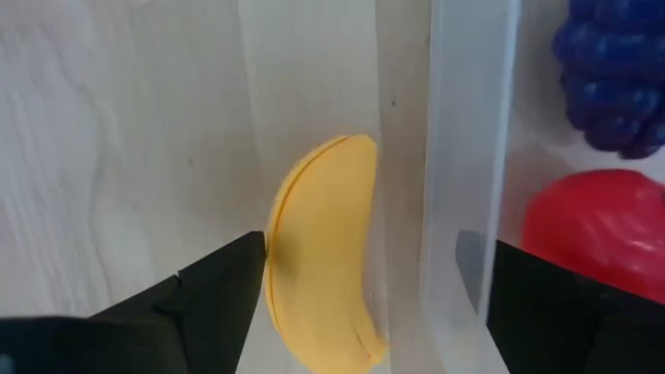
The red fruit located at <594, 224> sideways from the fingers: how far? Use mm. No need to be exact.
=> 68 millimetres right.
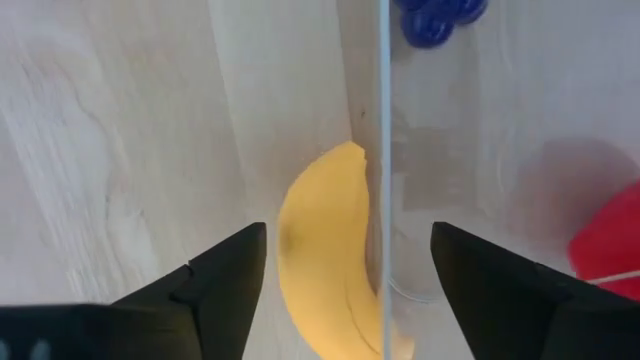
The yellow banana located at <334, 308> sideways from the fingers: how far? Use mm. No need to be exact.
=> 6 millimetres left.
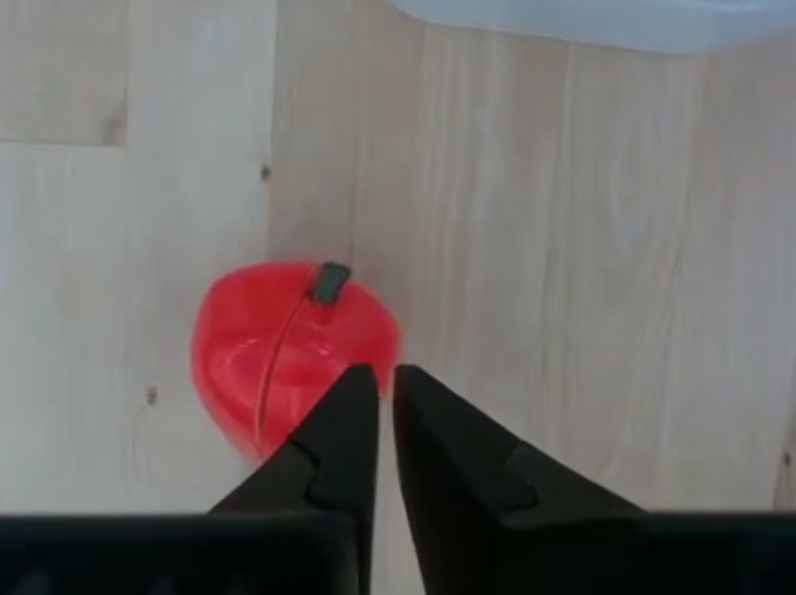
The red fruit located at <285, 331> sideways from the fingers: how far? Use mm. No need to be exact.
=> 23 millimetres left.
